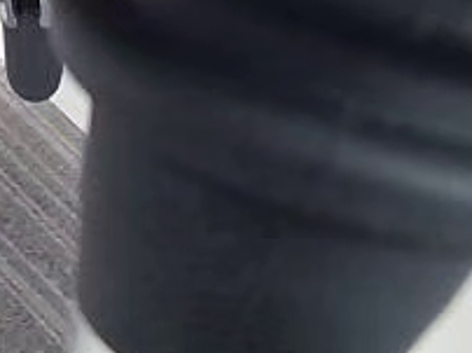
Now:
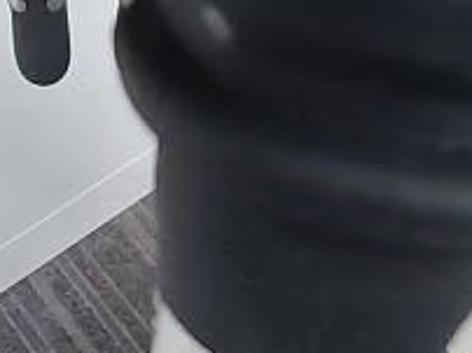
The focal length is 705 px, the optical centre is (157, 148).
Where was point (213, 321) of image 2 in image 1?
on the gripper
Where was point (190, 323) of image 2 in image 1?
on the gripper
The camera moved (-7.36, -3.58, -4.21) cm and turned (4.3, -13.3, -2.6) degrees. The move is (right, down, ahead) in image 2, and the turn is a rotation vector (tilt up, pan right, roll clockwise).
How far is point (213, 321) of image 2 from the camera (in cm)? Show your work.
In image 1: it moves with the camera, so can't triangulate
Depth by eye ≈ 6.7 cm
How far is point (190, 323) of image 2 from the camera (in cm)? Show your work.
In image 1: it moves with the camera, so can't triangulate
Depth by eye ≈ 6.9 cm
